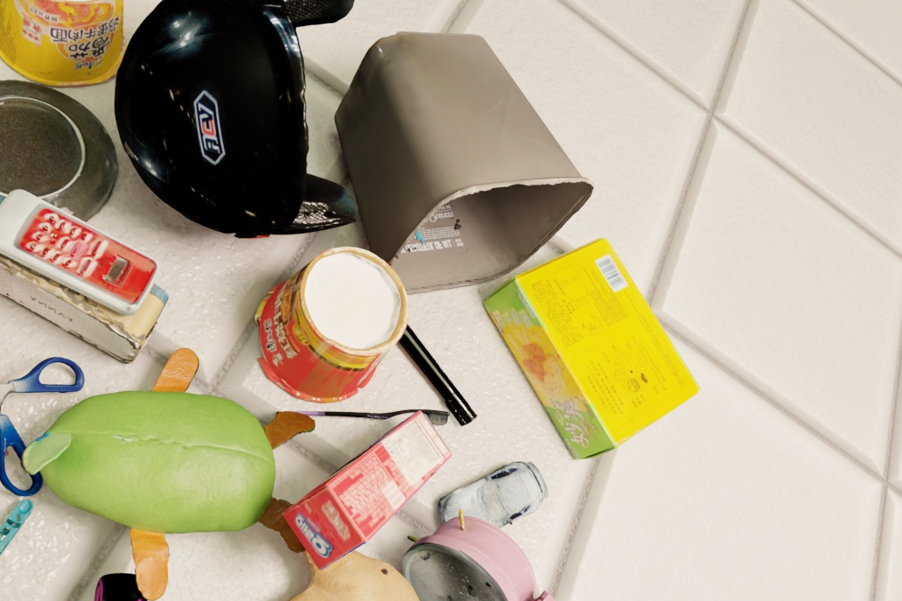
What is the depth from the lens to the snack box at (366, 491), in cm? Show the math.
Edge pixels: (301, 544), (441, 438)
Physical size across the line of sight ≈ 15.4 cm
Size in the image = √((441 − 301)² + (544 − 438)²) = 176 px
Focal length ≈ 800 px
Distance from the camera = focal length × physical size / size in the image = 800 × 15.4 / 176 = 70.0 cm
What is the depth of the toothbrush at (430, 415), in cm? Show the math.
Edge pixels: (294, 412), (447, 423)
Physical size across the line of sight ≈ 15.3 cm
Size in the image = √((447 − 294)² + (423 − 412)²) = 153 px
Distance from the camera = focal length × physical size / size in the image = 800 × 15.3 / 153 = 80.0 cm
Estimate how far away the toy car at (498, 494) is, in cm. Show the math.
Edge pixels: (440, 523), (540, 472)
Physical size across the line of sight ≈ 11.3 cm
Size in the image = √((540 − 440)² + (523 − 472)²) = 112 px
Distance from the camera = focal length × physical size / size in the image = 800 × 11.3 / 112 = 80.7 cm
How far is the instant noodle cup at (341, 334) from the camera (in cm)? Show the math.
Edge pixels: (331, 248), (331, 402)
Physical size across the line of sight ≈ 14.8 cm
Size in the image = 402 − 248 = 154 px
Distance from the camera = focal length × physical size / size in the image = 800 × 14.8 / 154 = 76.9 cm
